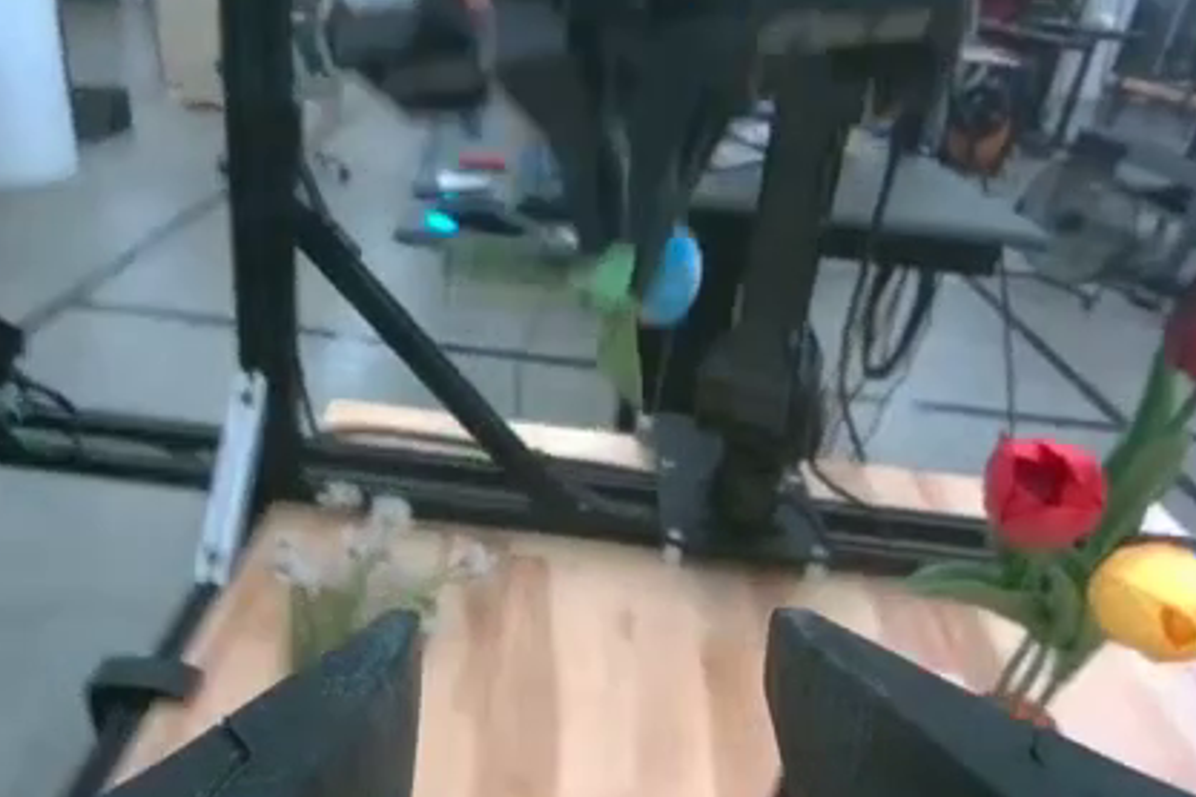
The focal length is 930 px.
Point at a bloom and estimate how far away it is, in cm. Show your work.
Location: (1042, 483)
Edges: (1045, 440), (1045, 549)
Span in pixels = 549 - 440 = 109 px
Actual span ≈ 3.4 cm
Distance from the camera = focal length × actual span / span in pixels = 930 × 3.4 / 109 = 29.0 cm
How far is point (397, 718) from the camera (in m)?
0.089
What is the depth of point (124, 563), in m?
1.975
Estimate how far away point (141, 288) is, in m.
3.312
